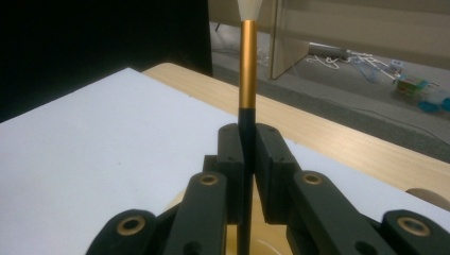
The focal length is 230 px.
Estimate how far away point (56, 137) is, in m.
0.333
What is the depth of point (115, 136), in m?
0.329
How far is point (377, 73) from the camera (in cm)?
178.1
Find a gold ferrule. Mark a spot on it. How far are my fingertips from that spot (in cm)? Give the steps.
Where the fingertips would meet: pixel (242, 140), depth ≈ 11.2 cm
Gold ferrule: pixel (247, 68), depth ≈ 8.3 cm
Ahead = object depth − fingertip depth = 8.3 − 11.2 = -2.9 cm
Right of the fingertips ≈ 0.0 cm
Down from the fingertips ≈ -2.8 cm
Total distance = √(ahead² + right² + down²) = √((-2.9)² + 0.0² + (-2.8)²) = 4.0 cm
